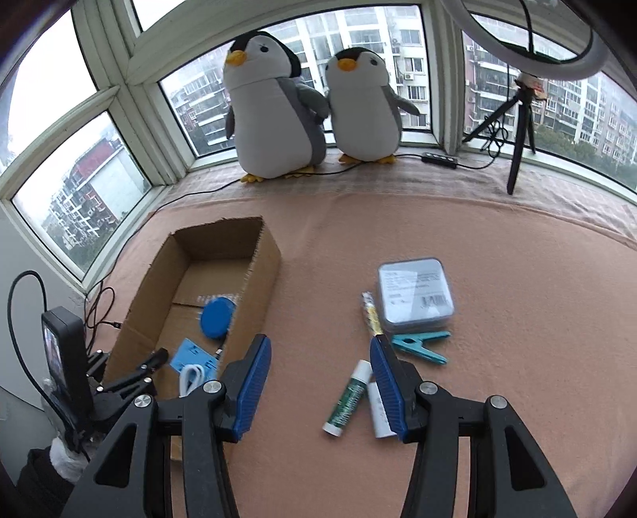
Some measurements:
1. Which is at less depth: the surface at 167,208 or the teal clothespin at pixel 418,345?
The teal clothespin at pixel 418,345.
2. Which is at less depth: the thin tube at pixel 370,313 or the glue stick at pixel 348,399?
The glue stick.
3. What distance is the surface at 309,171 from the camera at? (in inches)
16.8 in.
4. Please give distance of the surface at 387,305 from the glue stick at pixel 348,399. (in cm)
8.9 cm.
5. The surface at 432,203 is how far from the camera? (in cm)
31.7 cm.
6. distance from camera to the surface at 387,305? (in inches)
8.5 in.
